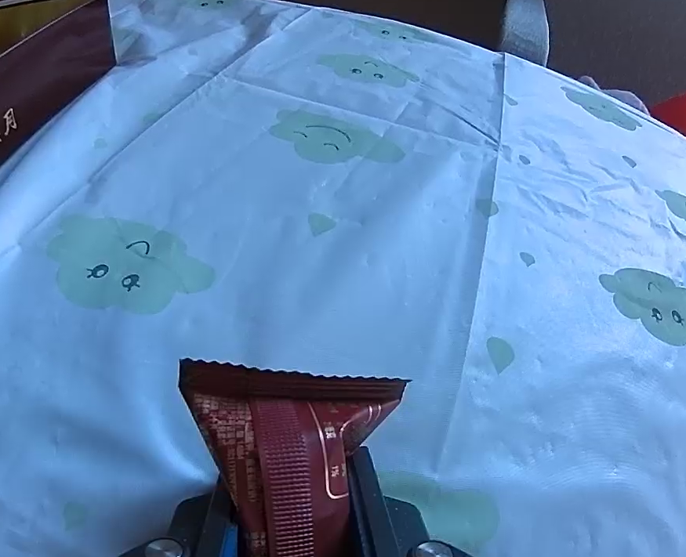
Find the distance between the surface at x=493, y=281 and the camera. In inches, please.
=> 7.2 inches.
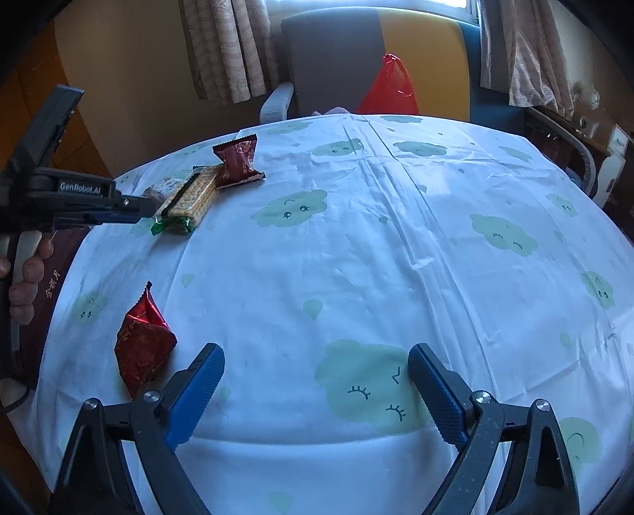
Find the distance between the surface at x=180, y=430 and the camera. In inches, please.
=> 2.4 inches.
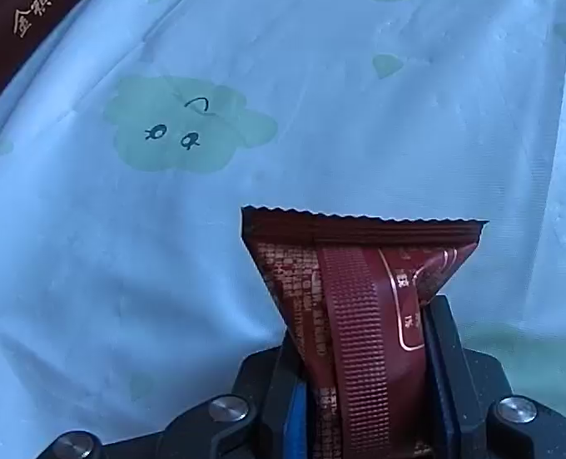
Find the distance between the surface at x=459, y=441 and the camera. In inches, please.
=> 2.8 inches.
